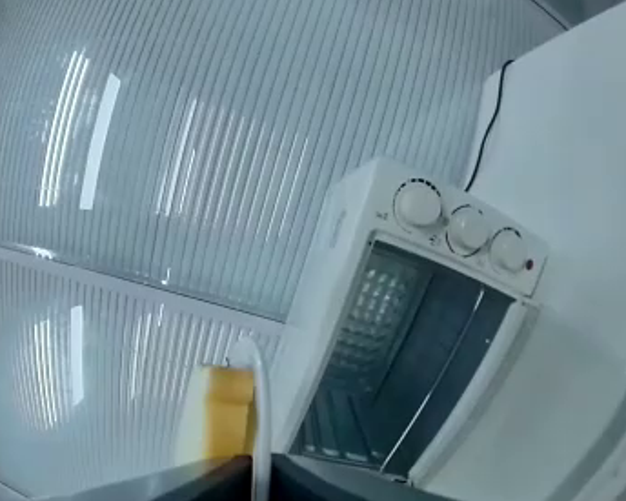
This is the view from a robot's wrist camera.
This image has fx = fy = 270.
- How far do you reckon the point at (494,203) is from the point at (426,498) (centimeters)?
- about 52.7 cm
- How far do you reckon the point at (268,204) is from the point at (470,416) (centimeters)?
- about 48.3 cm
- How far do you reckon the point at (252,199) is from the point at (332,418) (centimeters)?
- about 43.2 cm
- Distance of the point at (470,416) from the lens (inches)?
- about 12.8 in
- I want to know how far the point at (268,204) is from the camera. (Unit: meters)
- about 0.529 m
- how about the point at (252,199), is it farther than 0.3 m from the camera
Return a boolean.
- true
